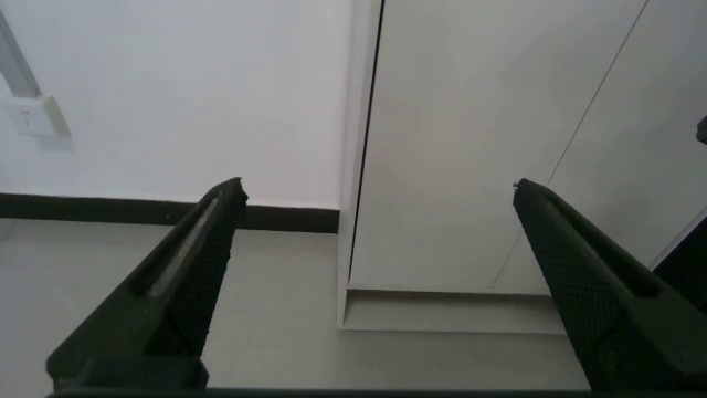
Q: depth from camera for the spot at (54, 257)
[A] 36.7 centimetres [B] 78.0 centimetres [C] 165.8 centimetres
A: B
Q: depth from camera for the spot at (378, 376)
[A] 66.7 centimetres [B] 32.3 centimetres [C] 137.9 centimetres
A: A
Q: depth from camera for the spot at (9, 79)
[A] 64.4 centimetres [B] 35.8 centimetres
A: A
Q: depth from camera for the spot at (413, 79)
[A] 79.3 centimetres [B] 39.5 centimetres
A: B
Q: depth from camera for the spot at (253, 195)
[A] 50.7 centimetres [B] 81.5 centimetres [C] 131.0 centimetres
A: B
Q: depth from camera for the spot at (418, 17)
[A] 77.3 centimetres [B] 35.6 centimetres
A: B
